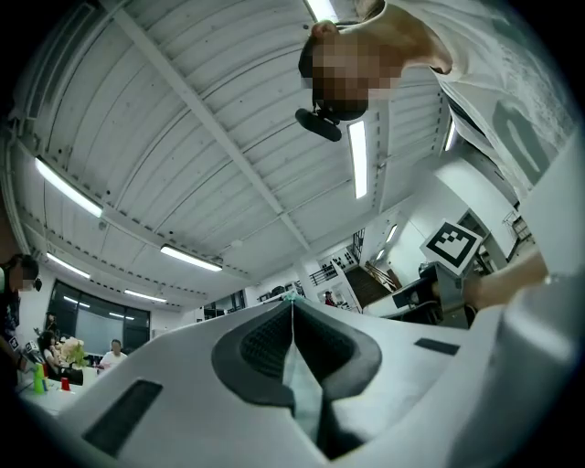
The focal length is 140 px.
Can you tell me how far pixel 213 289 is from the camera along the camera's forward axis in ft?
13.17

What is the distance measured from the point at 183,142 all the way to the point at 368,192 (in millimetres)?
3378

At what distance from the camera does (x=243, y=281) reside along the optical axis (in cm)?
397.0

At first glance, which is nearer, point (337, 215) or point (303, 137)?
point (303, 137)

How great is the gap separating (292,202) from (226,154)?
129.9 centimetres

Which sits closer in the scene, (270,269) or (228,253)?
(228,253)

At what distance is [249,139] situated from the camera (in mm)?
1390

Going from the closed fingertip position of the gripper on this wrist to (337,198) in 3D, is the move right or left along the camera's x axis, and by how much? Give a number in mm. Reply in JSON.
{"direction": "right", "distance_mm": 945}

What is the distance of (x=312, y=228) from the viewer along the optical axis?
319.3 cm

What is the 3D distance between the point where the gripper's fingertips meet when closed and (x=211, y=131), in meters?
1.58

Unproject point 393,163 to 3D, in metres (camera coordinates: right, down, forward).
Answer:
(2.089, -1.457, 2.251)

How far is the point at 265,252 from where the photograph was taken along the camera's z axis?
3343mm

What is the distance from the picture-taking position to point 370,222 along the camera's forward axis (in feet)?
11.14

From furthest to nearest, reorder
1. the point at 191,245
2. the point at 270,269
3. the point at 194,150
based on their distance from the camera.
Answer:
the point at 270,269
the point at 191,245
the point at 194,150

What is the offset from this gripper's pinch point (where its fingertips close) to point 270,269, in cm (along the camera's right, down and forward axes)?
(-57.4, 90.5, 365.6)

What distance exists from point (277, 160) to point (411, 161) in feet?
10.10

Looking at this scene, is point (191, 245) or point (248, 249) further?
point (248, 249)

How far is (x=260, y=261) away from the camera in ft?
11.87

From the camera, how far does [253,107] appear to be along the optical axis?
1125mm

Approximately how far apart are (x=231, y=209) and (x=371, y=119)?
2536 millimetres

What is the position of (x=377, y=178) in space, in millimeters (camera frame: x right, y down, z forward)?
(1808, -1175, 2513)

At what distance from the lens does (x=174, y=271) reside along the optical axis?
2682 millimetres

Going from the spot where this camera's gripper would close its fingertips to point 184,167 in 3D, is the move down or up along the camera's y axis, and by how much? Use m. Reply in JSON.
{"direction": "up", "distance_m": 0.863}

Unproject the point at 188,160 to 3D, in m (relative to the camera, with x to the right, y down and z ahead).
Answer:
(-1.193, -0.875, 1.299)

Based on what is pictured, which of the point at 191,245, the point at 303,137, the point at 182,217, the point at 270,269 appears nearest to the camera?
the point at 303,137

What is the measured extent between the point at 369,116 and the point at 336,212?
196.2 cm

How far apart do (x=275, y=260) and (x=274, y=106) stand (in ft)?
11.04
